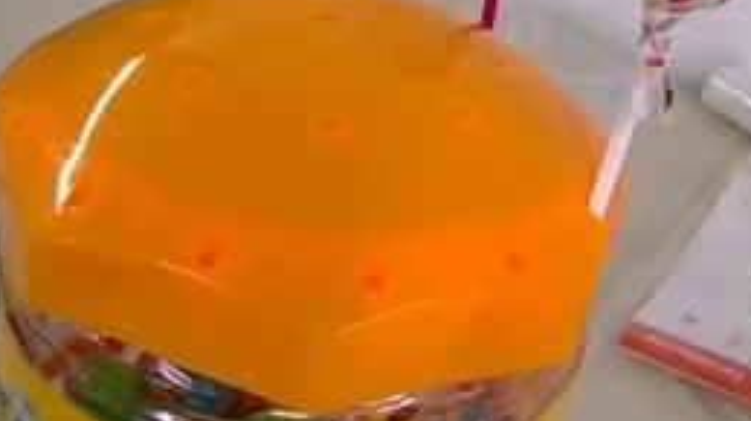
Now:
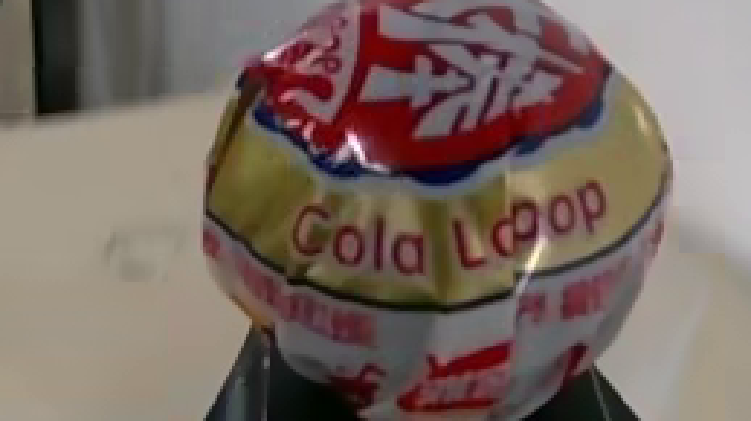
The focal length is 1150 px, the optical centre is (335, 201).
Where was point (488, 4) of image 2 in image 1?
moved
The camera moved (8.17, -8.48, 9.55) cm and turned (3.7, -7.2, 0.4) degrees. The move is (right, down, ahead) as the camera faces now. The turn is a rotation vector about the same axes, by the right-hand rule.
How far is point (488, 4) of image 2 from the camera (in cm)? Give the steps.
In image 1: it moved, so can't triangulate
Estimated depth ~ 7.0 cm
